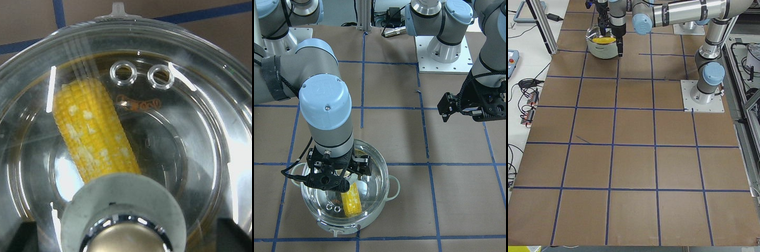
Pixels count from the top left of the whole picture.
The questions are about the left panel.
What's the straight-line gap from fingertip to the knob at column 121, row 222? Approx. 2.6 centimetres.
